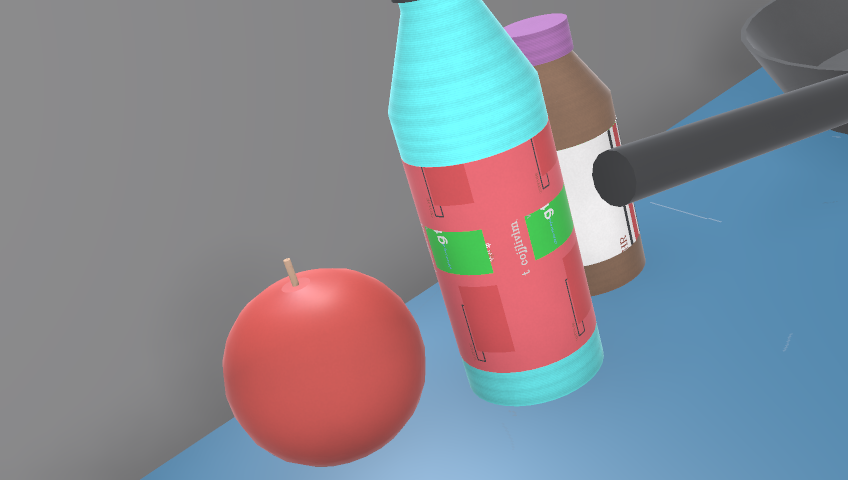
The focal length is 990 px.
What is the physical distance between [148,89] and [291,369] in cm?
12.6

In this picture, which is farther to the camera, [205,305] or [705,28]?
[705,28]

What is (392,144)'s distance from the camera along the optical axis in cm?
45.4

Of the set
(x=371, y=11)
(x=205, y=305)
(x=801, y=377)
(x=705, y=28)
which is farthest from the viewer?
(x=705, y=28)

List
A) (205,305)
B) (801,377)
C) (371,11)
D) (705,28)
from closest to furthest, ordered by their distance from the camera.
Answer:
(801,377)
(205,305)
(371,11)
(705,28)

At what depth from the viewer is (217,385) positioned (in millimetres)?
412

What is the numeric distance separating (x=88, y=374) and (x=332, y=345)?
0.11m

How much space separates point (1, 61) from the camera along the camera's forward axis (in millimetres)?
340

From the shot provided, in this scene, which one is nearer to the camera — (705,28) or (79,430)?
(79,430)

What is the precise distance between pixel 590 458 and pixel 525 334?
0.05 metres

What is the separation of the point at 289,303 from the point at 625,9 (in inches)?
11.74

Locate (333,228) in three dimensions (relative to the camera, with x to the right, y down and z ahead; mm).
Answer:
(-40, -5, 439)

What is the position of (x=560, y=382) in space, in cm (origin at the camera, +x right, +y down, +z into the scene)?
(5.0, 5.2, 36.4)

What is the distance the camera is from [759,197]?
0.47 m

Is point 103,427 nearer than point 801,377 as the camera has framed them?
No

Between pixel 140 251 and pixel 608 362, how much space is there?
0.18 meters

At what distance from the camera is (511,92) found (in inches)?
12.83

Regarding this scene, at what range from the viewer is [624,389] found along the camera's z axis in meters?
0.36

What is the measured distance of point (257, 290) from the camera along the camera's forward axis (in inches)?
16.46

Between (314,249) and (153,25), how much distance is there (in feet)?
0.39

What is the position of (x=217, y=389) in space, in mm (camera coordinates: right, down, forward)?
(-86, 62, 412)

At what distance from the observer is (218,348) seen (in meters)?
0.41

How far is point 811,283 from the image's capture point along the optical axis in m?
0.39
